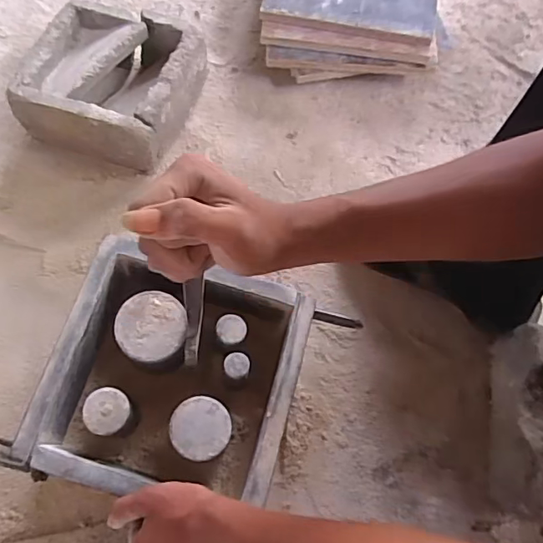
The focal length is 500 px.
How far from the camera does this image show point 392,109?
0.79 metres

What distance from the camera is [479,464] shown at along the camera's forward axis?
0.60 meters

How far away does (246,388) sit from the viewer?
56.0 centimetres

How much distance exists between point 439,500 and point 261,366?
25.6 cm

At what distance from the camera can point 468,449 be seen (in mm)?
610

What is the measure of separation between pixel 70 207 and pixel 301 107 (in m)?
0.37

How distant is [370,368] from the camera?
63.4 centimetres

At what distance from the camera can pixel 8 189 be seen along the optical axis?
0.67 metres

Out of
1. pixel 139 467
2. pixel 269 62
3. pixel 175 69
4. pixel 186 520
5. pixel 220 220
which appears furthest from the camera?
pixel 269 62

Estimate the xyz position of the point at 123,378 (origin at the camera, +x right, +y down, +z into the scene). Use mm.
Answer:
(-167, 120, 545)

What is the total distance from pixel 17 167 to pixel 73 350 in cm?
34.4

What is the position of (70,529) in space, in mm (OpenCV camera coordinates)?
(-222, 283, 532)

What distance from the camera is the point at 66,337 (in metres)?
0.49

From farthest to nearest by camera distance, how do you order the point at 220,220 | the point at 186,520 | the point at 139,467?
the point at 139,467 → the point at 186,520 → the point at 220,220

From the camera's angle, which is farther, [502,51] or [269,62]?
[502,51]

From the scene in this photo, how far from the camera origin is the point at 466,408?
624 millimetres

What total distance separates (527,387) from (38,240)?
0.62 metres

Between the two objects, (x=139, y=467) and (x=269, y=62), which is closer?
(x=139, y=467)

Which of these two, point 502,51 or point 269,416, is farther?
point 502,51

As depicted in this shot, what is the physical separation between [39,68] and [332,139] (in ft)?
1.38

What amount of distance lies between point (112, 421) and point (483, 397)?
1.445 ft

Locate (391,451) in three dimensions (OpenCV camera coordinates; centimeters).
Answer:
(14.0, 21.4, 60.2)

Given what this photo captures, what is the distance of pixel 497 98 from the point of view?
2.647ft
